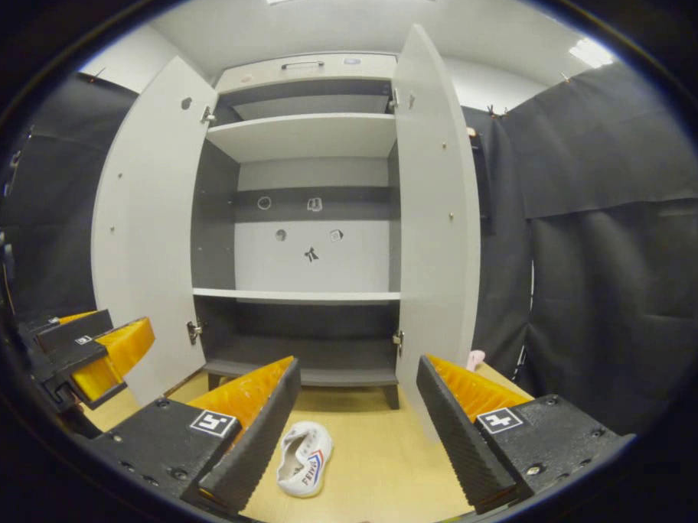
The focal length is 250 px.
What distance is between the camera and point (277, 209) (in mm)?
735

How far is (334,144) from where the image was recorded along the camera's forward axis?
2.068 ft

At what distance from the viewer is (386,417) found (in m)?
0.451

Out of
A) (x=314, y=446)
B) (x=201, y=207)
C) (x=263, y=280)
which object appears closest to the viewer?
(x=314, y=446)

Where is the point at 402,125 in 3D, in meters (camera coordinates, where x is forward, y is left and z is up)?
(0.410, -0.106, 0.308)

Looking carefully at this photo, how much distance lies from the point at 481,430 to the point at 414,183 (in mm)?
383

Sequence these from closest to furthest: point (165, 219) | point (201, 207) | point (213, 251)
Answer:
point (165, 219)
point (201, 207)
point (213, 251)

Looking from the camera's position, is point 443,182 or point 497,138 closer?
point 443,182

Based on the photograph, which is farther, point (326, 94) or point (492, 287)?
point (492, 287)

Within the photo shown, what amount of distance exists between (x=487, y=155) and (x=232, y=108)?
115.8 centimetres

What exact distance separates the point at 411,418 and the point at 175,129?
88.2 centimetres

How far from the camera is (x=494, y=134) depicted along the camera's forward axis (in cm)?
101.0

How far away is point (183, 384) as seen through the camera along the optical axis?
0.487 m

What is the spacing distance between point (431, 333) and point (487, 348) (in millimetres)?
953

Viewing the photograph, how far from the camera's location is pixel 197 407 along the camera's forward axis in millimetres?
67

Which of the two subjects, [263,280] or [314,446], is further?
[263,280]

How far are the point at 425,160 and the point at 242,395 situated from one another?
0.358m

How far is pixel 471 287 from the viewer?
0.709 feet

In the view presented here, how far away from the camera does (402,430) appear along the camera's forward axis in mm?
399

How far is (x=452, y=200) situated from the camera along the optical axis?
23.9cm

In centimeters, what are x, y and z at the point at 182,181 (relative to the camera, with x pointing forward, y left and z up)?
(41.5, 36.0, 19.8)

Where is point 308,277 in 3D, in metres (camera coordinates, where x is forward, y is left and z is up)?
(0.739, 0.125, -0.057)

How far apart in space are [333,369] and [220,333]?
13.21 inches
